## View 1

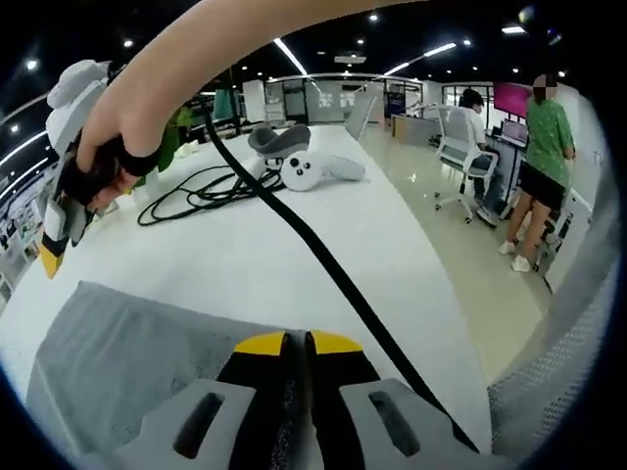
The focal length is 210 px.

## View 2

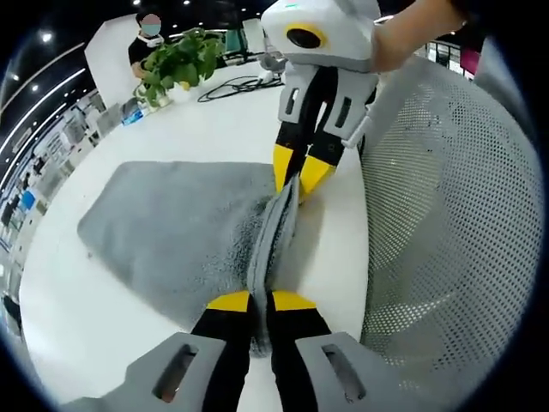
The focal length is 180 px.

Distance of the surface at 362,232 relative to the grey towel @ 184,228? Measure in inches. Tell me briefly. Somewhere around 6.7 in.
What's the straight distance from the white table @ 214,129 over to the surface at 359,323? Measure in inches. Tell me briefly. 14.8 in
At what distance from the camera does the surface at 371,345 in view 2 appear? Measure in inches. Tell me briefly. Around 3.5 in.
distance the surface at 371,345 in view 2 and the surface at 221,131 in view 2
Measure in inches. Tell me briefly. roughly 14.6 in
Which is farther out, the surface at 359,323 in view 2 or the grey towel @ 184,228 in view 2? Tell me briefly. That's the grey towel @ 184,228 in view 2.
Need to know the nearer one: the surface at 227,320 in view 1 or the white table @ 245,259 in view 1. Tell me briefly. The surface at 227,320 in view 1, I think.
